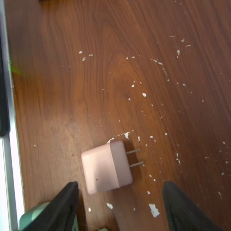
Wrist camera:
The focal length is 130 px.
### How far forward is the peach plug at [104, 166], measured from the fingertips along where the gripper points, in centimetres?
3.3 cm

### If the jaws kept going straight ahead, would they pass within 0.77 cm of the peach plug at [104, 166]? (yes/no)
No

